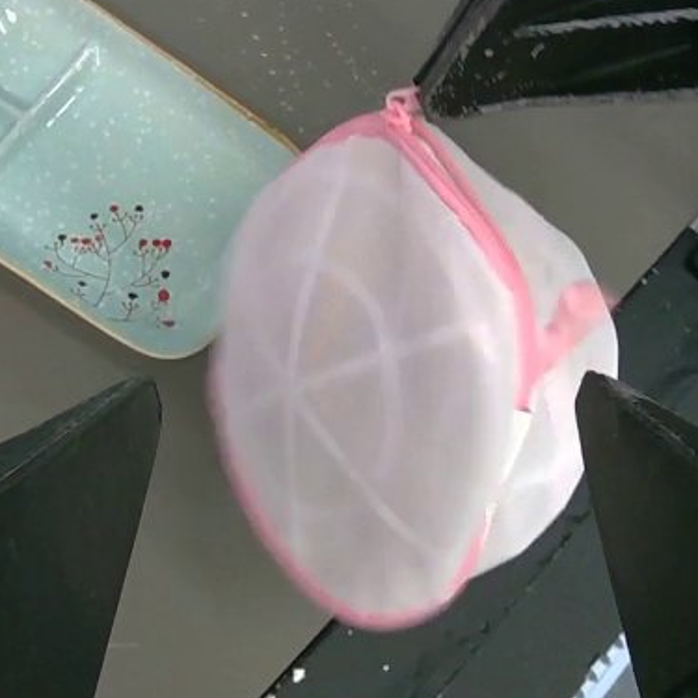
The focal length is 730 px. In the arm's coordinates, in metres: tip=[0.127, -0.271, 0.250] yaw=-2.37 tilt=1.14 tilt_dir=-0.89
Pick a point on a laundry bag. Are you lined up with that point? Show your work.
Laundry bag: pixel (414, 326)
Where the gripper would land if lowered straight down: (281, 452)
Error right in the image ≈ 0.025 m
Error up in the image ≈ 0.027 m
Image right, in the arm's axes = (cos(yaw), sin(yaw)) = (cos(-2.37), sin(-2.37)) = (-0.717, -0.697)
Image up, in the arm's axes = (-sin(yaw), cos(yaw)) = (0.697, -0.717)
Move = error right × image right + error up × image up = 0.025 × (-0.717, -0.697) + 0.027 × (0.697, -0.717) = (0.001, -0.037) m
Goal = tip + move = (0.127, -0.271) + (0.001, -0.037) = (0.128, -0.308) m
Length of the move = √(0.001² + (-0.037)²) = 0.037 m
Lined up (within 0.02 m)? 0.037 ≥ 0.02, so no
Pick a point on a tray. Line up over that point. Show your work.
Tray: pixel (17, 112)
Where the gripper would land if lowered straight down: (281, 452)
Error right in the image ≈ -0.142 m
Error up in the image ≈ 0.167 m
Image right, in the arm's axes = (cos(yaw), sin(yaw)) = (cos(-2.37), sin(-2.37)) = (-0.717, -0.697)
Image up, in the arm's axes = (-sin(yaw), cos(yaw)) = (0.697, -0.717)
Move = error right × image right + error up × image up = -0.142 × (-0.717, -0.697) + 0.167 × (0.697, -0.717) = (0.218, -0.021) m
Goal = tip + move = (0.127, -0.271) + (0.218, -0.021) = (0.345, -0.292) m
Length of the move = √(0.218² + (-0.021)²) = 0.219 m
Lined up before the move (within 0.02 m)? 0.219 ≥ 0.02, so no
